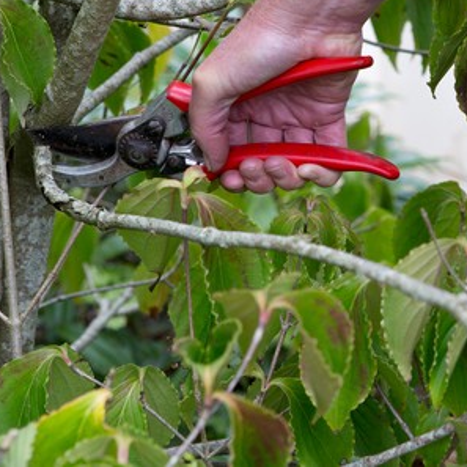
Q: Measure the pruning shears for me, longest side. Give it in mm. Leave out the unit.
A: 219
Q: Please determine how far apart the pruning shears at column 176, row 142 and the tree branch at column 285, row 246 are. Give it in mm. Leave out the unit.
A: 290
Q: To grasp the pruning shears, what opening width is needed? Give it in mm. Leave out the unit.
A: 60
